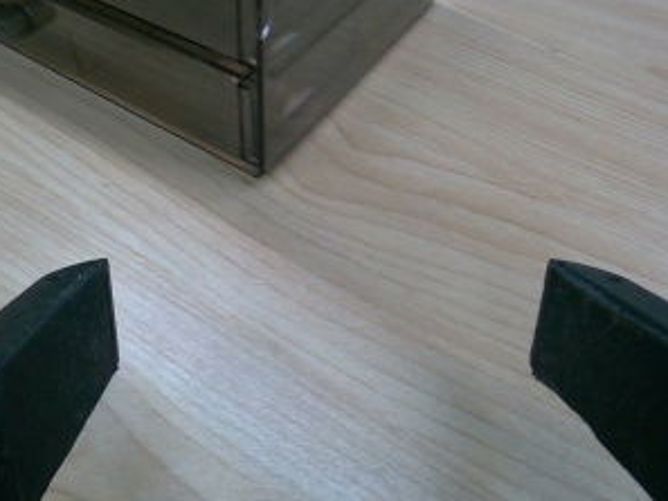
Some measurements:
Question: Calculate the distance from pixel 549,126 to pixel 147,158. Answer in inches. A rough figure will do. Spell it out.
Answer: Five inches.

Question: Calculate the distance from pixel 441,279 to pixel 259,41. Answer in inches. A rough figure will do. Spell it out.
Answer: Three inches.

Question: Calculate the distance from pixel 322,461 to pixel 466,331. Answer in inches. A rough figure will do. Spell it out.
Answer: Two inches.

Question: distance from camera to pixel 259,41, in inches? A rough figure will do. Spell it out.
Answer: Four inches.

Question: What's the distance to pixel 322,461 from the camera position, in inches? A rough figure will do. Spell it out.
Answer: Four inches.

Question: Depth to pixel 147,158, please. Answer in inches. A rough figure will do. Spell it out.
Answer: Six inches.

